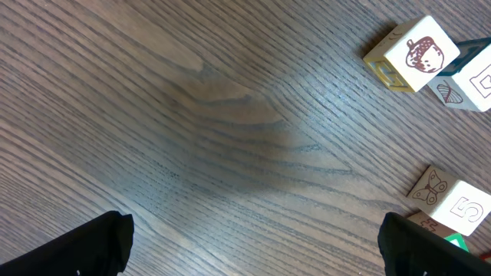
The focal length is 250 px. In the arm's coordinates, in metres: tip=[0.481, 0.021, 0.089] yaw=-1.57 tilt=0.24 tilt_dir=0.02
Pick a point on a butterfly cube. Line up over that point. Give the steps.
Butterfly cube: pixel (453, 202)
Spot straight below the gripper: (245, 157)
Gap right in the image: about 0.134 m
Gap up in the image: about -0.019 m
Image right, in the arm's axes = (cos(yaw), sin(yaw)) = (cos(-1.57), sin(-1.57)) = (0.001, -1.000)
Image up, in the arm's axes = (-sin(yaw), cos(yaw)) = (1.000, 0.001)
Move = gap right * image right + gap up * image up = 0.134 * (0.001, -1.000) + (-0.019) * (1.000, 0.001) = (-0.019, -0.134) m
Target = tip + move = (0.481, 0.021) + (-0.019, -0.134) = (0.462, -0.113) m
Distance to move = sqrt((-0.019)^2 + (-0.134)^2) = 0.135 m
Lined up already (within 0.02 m)? 0.135 >= 0.02, so no
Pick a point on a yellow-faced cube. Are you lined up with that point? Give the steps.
Yellow-faced cube: pixel (416, 50)
Spot straight below the gripper: (245, 157)
Gap right in the image: about 0.096 m
Gap up in the image: about 0.072 m
Image right, in the arm's axes = (cos(yaw), sin(yaw)) = (cos(-1.57), sin(-1.57)) = (0.001, -1.000)
Image up, in the arm's axes = (-sin(yaw), cos(yaw)) = (1.000, 0.001)
Move = gap right * image right + gap up * image up = 0.096 * (0.001, -1.000) + 0.072 * (1.000, 0.001) = (0.072, -0.096) m
Target = tip + move = (0.481, 0.021) + (0.072, -0.096) = (0.553, -0.075) m
Distance to move = sqrt(0.072^2 + (-0.096)^2) = 0.120 m
Lined up (within 0.02 m)? 0.120 >= 0.02, so no
